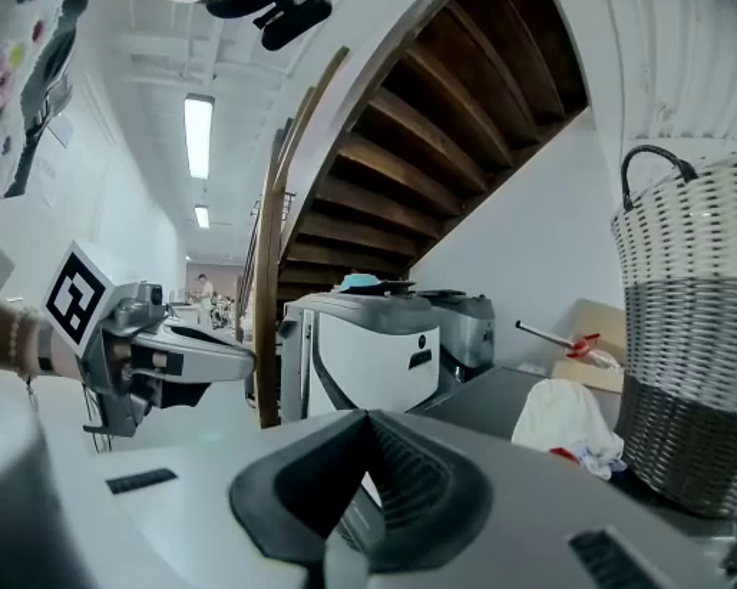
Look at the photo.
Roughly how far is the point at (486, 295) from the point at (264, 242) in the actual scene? Best guess: 1.74 m.
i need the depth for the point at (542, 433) The depth is 0.27 m.
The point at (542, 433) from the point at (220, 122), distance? About 2.77 m.
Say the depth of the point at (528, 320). 1.36 m or so.
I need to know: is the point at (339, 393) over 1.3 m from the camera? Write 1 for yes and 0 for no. 0
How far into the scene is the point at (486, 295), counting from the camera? Around 1.61 m.
